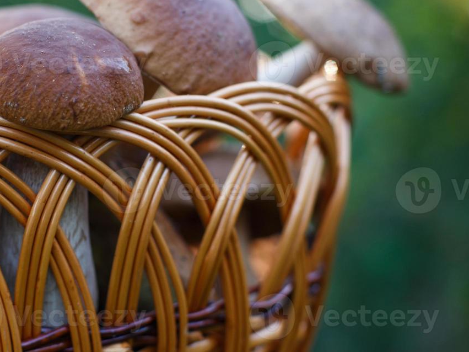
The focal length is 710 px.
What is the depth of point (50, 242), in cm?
28.4
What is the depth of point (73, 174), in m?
0.29
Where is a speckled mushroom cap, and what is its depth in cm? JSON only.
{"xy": [165, 18], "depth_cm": 34.5}
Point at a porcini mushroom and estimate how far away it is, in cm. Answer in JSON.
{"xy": [56, 101], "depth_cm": 27.7}
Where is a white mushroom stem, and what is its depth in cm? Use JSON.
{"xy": [68, 228], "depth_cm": 31.9}
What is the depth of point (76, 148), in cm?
28.8
